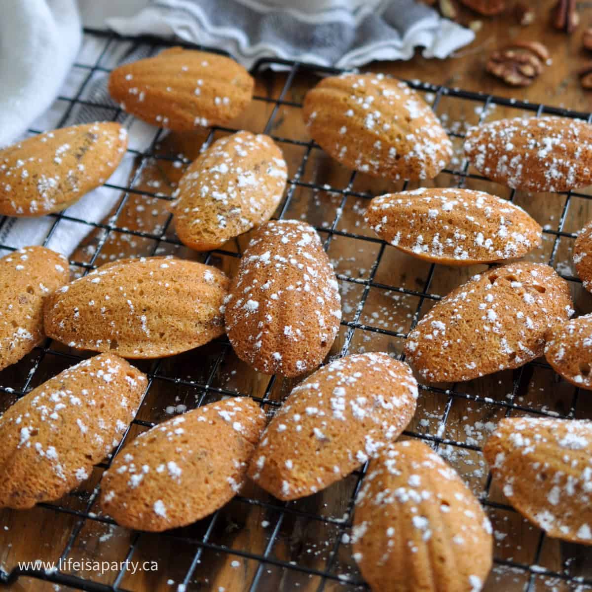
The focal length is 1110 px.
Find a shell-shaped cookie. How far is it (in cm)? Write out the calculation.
Pixel: (139, 308)
Endpoints: (44, 319), (223, 299)
Size in the image = √((223 − 44)² + (319 − 299)²) = 180 px
Physical size ≈ 7.4 cm
Distance from the camera = focal length × physical size ÷ size in the image = 1110 × 7.4 ÷ 180 = 45.6 cm
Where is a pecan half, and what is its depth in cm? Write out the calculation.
Pixel: (518, 62)
Endpoints: (487, 71), (548, 54)
Size in the image = √((548 − 487)² + (71 − 54)²) = 63 px
Physical size ≈ 3.1 cm
Distance from the camera = focal length × physical size ÷ size in the image = 1110 × 3.1 ÷ 63 = 54.6 cm
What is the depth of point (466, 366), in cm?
43.7
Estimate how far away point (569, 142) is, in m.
0.478
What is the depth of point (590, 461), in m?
0.401
